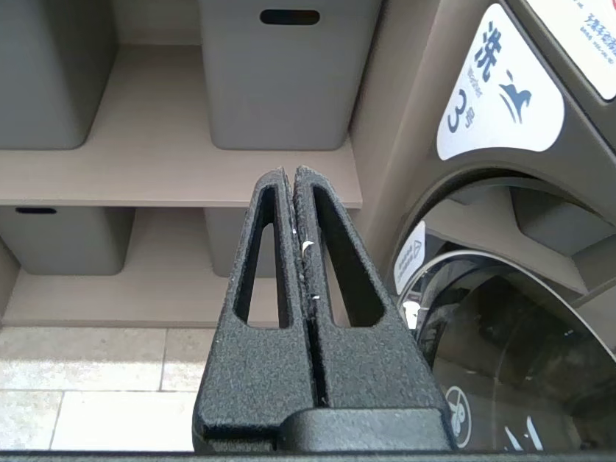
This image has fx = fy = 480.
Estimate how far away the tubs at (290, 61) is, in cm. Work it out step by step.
Physical span ≈ 23.3 cm
Endpoints: (203, 59), (365, 64)
Apparent span = sqrt((365 - 203)^2 + (64 - 59)^2) = 162 px
Distance = focal length * physical span / apparent span = 480 * 23.3 / 162 = 69.0 cm
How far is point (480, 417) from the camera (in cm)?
40.6
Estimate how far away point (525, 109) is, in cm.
32.4
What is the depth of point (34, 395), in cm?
97.2
